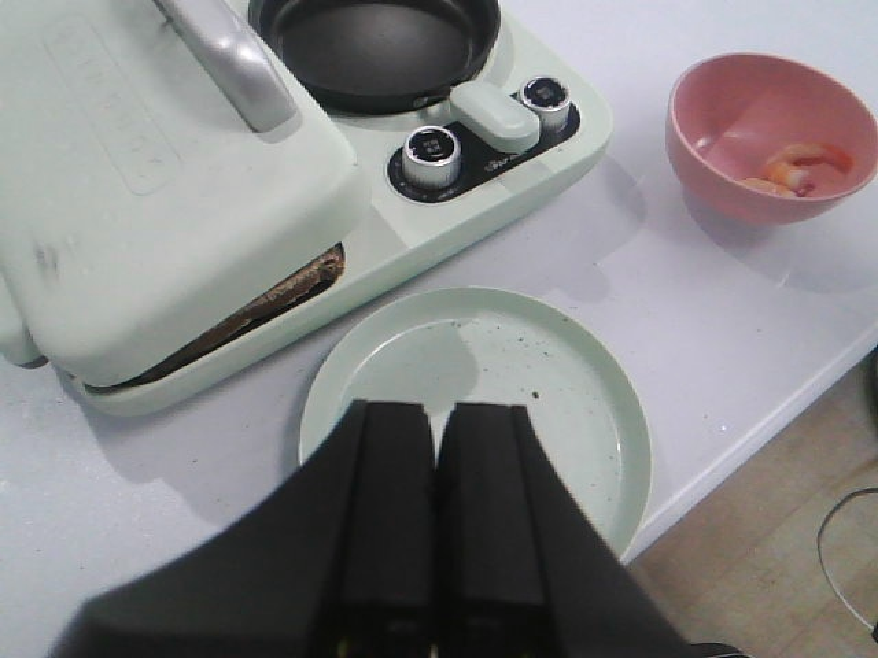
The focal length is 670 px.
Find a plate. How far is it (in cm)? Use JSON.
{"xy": [441, 348], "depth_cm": 40.1}
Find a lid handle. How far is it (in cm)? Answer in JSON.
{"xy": [214, 33], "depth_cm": 29.9}
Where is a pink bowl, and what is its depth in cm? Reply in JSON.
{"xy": [745, 106], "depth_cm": 49.2}
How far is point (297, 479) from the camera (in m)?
0.088
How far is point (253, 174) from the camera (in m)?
0.309
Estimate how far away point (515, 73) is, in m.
0.451
